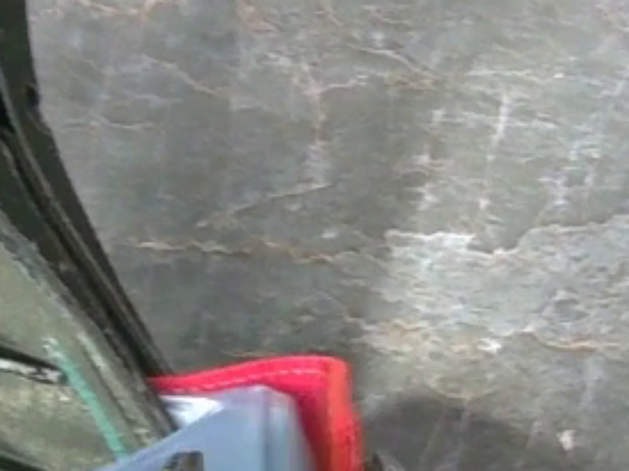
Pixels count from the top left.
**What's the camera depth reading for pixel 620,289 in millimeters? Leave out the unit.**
203

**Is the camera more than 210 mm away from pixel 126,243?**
Yes

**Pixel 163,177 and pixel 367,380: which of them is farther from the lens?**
pixel 163,177

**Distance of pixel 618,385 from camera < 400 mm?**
Yes

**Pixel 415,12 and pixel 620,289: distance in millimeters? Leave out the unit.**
83

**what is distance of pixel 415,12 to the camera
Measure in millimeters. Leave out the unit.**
240

